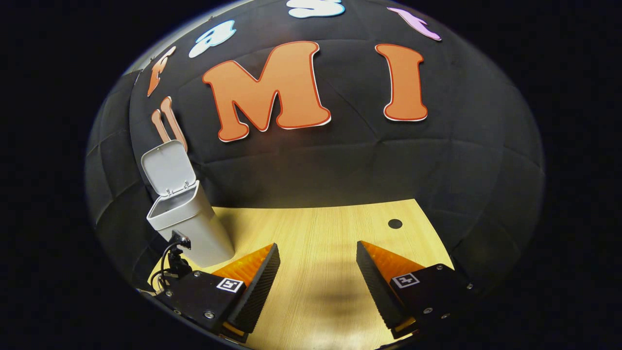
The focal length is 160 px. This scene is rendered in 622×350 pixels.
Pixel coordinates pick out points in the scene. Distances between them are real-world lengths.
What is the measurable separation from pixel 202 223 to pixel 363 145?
23.72 inches

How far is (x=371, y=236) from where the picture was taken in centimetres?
52.2

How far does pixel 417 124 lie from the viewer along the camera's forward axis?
1.382 ft

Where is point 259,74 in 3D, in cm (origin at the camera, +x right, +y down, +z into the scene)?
(-15.6, -36.3, 35.1)

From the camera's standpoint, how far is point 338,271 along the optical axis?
0.41m

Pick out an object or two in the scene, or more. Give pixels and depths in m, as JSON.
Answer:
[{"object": "garbage bin", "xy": [194, 228], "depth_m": 0.367}]

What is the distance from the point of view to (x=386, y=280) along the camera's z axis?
0.08 meters

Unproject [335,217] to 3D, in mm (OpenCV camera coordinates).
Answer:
(102, 183, 655)

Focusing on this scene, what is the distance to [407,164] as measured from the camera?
1.733ft

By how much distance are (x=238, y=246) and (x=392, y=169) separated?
2.348 feet

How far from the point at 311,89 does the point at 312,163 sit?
28.7 cm

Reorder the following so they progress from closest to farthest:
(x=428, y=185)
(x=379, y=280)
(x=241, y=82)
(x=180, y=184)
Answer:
(x=379, y=280) → (x=241, y=82) → (x=180, y=184) → (x=428, y=185)

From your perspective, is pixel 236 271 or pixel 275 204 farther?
pixel 275 204

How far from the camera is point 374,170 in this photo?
560 millimetres

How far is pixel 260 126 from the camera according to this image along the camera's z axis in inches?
18.38

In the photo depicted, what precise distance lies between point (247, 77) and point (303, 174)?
1.461ft

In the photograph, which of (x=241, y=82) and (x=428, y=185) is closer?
(x=241, y=82)

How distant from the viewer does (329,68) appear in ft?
1.12
